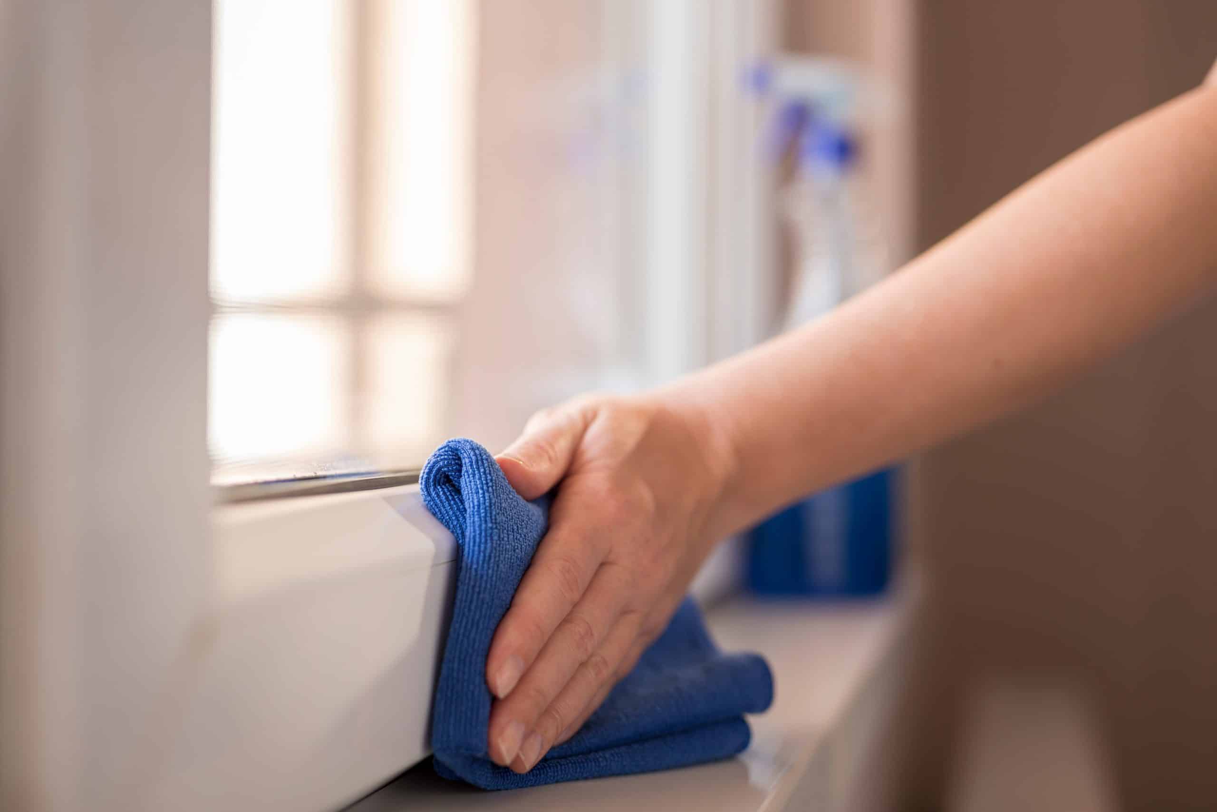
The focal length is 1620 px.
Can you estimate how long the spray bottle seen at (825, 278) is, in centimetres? 27.5
